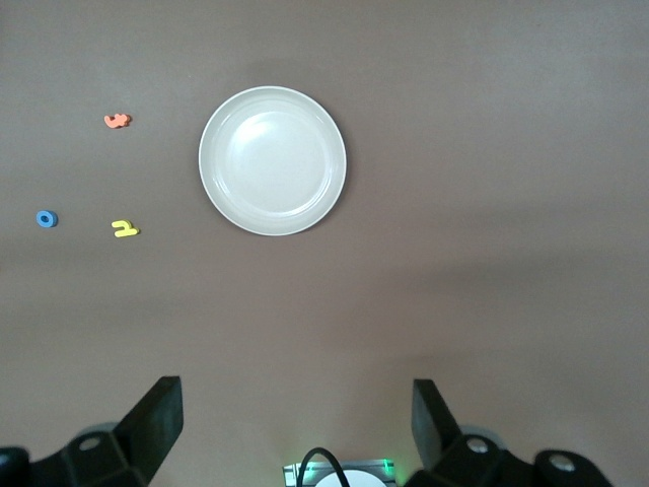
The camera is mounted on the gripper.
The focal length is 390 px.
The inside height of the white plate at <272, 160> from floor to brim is 19 mm.
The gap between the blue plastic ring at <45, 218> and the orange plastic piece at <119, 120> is 155 mm.
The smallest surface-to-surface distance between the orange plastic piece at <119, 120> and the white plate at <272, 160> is 104 mm.
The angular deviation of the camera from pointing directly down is 15 deg.
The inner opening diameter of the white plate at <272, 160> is 187 mm.
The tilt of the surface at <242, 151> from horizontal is 2 deg.
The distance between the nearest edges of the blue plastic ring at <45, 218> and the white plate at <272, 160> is 233 mm.
